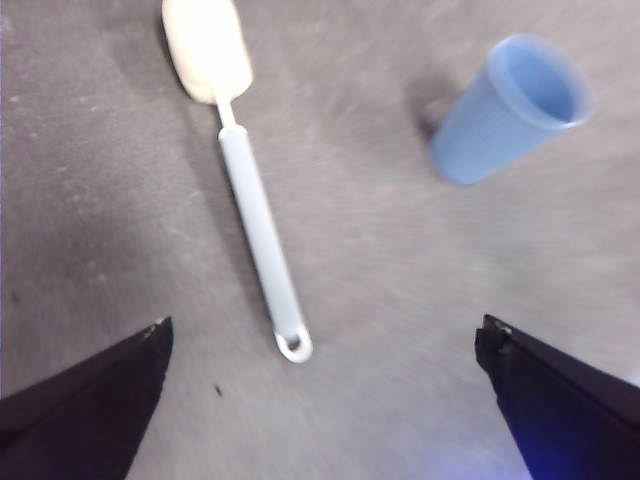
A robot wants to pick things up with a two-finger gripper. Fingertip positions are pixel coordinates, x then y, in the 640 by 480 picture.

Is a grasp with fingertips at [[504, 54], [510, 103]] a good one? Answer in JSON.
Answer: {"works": true}

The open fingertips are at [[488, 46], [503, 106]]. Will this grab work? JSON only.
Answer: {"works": true}

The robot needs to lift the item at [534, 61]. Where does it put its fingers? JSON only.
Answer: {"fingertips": [[470, 69], [556, 147]]}

